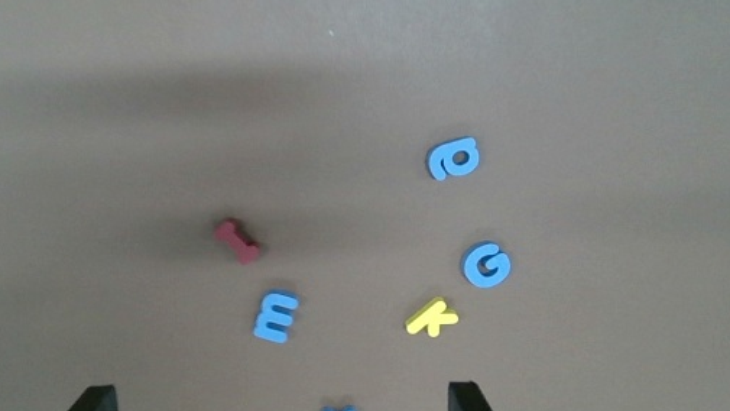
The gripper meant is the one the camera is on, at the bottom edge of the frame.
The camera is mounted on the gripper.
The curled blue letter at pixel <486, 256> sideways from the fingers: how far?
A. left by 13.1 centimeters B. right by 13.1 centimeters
B

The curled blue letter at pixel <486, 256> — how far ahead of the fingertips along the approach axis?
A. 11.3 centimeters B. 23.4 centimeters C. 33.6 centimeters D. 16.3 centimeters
B

